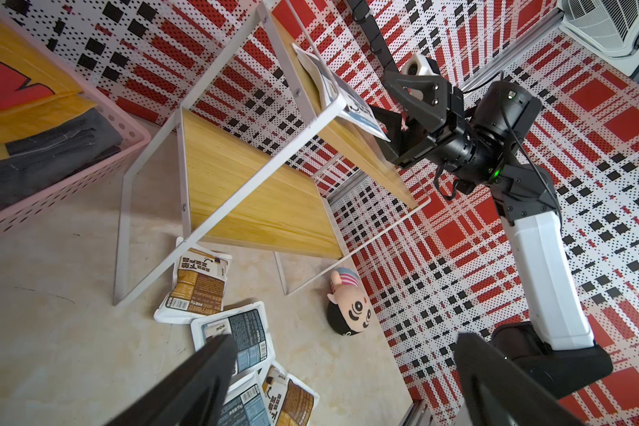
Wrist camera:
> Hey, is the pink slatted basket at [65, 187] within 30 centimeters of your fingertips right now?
No
